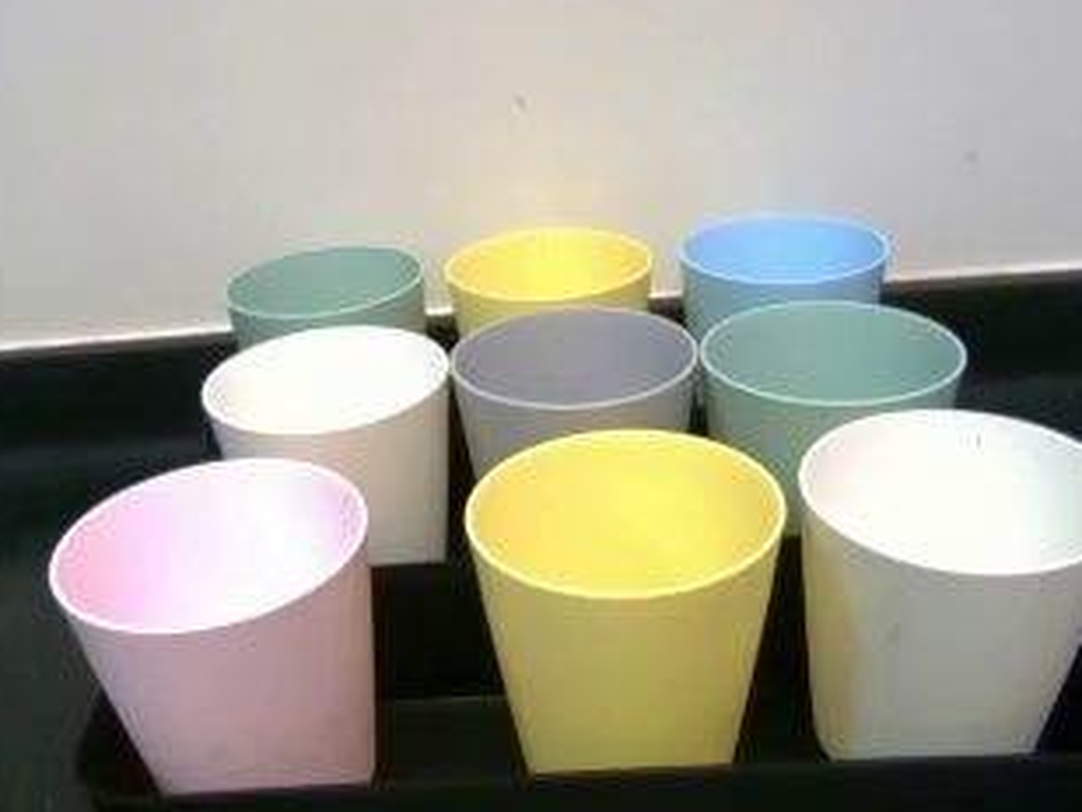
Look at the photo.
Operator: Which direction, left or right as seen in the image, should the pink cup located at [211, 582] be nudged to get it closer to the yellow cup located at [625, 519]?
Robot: Right
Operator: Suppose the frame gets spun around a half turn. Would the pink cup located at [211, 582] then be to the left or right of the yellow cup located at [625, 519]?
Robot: Right
